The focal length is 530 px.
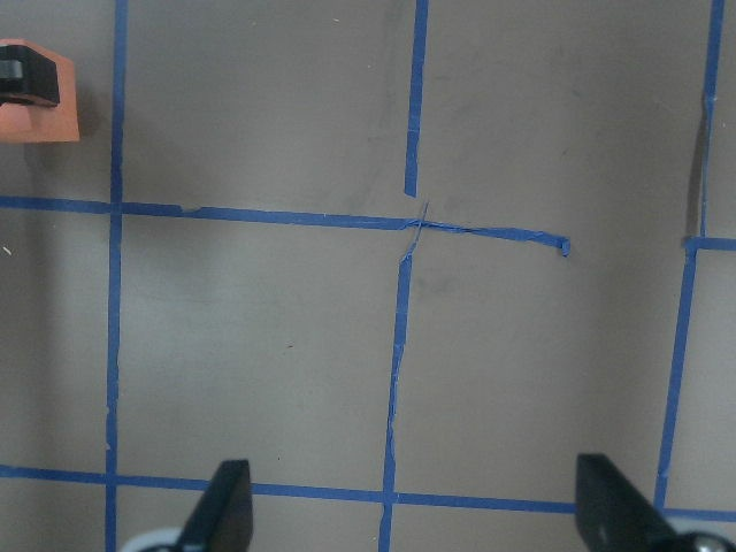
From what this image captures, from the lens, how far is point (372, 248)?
0.445m

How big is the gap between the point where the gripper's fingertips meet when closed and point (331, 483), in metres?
0.333

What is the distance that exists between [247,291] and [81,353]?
15.5 cm

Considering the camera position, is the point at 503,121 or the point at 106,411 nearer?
the point at 503,121

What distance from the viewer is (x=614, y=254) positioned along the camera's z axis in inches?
17.40

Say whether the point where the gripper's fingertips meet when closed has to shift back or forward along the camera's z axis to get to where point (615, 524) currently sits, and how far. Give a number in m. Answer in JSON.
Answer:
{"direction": "back", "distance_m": 0.039}

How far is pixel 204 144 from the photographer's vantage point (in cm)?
43.7

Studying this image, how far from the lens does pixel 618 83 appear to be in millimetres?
427

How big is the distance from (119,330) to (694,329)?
48.7cm

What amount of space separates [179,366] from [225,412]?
0.056 m

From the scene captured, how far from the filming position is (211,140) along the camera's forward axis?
437 mm

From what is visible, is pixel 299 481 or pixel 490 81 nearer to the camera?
pixel 490 81

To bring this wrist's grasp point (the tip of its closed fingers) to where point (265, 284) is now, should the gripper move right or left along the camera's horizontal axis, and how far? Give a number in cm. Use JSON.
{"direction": "left", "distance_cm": 10.0}

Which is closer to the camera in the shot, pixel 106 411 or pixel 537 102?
pixel 537 102

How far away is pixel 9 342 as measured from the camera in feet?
1.498

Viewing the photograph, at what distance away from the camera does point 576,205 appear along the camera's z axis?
17.24 inches

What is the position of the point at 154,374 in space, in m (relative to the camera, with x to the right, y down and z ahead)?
(-0.185, 0.083, 0.458)

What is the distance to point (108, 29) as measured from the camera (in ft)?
1.404

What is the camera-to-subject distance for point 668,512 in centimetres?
46.6

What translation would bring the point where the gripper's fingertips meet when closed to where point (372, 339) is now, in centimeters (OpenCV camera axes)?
(-1.0, -0.5, 29.2)

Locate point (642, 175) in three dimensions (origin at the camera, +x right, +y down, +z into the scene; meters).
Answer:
(0.222, -0.084, 0.435)

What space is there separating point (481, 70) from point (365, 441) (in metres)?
0.323

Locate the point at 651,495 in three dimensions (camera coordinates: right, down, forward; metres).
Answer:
(0.246, 0.190, 0.464)

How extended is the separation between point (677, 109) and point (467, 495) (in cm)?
36.6

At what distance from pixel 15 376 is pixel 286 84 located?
13.45 inches
